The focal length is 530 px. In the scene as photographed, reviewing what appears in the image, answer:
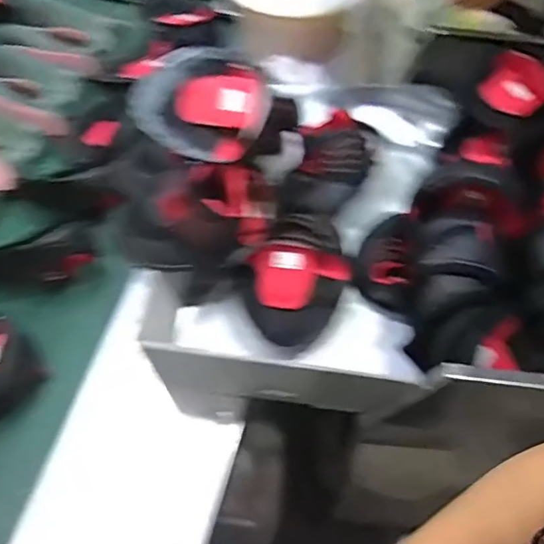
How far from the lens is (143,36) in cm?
135.9

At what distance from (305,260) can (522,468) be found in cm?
51.0

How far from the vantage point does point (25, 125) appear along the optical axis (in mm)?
1144

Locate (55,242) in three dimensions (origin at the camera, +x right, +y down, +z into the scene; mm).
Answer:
(-335, -41, 873)

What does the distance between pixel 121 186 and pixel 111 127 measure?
0.263 meters

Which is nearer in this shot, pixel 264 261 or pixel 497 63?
pixel 264 261

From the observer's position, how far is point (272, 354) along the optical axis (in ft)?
2.597

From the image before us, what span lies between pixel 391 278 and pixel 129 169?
439mm

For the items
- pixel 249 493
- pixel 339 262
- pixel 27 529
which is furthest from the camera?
pixel 249 493

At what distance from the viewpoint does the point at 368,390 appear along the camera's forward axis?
681 millimetres

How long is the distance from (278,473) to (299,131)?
68.1 centimetres

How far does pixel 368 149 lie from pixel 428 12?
30.7 centimetres

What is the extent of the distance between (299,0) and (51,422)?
3.329ft

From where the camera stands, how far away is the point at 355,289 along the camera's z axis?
2.815ft

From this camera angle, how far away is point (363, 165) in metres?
0.966

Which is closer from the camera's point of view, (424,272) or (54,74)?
(424,272)

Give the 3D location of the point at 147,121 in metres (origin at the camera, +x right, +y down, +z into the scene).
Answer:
(-0.175, -0.211, 0.806)

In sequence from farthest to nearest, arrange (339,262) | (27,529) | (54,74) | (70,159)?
1. (54,74)
2. (70,159)
3. (339,262)
4. (27,529)

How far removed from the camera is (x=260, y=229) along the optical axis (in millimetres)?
830

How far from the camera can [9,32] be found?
1.285m

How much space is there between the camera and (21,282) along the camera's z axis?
929 millimetres

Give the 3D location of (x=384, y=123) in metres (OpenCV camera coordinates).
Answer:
(0.236, -0.299, 1.112)
